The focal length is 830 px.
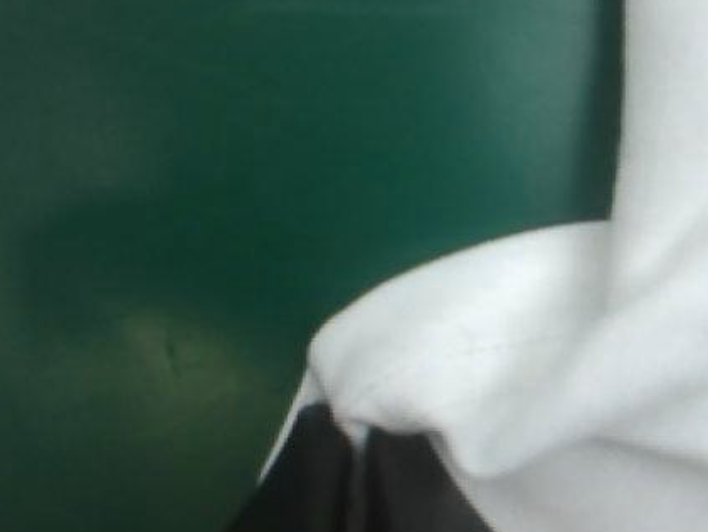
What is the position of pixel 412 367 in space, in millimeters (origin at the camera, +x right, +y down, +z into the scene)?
(8, 14, 111)

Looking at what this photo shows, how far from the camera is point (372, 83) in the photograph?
10.6cm

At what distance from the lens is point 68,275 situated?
0.116m

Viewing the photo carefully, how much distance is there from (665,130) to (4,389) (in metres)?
0.098

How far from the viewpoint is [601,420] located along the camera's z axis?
108mm

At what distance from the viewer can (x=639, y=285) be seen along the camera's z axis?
0.346ft

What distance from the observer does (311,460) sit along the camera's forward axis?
3.86 inches

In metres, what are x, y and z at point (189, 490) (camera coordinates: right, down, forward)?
(-0.025, 0.034, 0.128)

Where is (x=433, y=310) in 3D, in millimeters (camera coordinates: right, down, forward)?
(11, 6, 113)

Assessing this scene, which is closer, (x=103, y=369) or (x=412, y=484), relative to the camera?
(x=412, y=484)

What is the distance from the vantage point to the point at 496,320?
112 millimetres

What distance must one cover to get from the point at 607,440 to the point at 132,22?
0.083 meters

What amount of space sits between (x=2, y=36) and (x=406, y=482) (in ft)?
0.243

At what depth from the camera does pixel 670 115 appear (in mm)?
102

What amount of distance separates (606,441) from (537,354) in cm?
1.6

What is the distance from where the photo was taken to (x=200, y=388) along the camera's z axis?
0.400 ft

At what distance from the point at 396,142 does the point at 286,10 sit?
0.071 ft

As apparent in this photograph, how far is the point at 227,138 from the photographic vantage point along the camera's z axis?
0.358 ft

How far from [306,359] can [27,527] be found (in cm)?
5.3
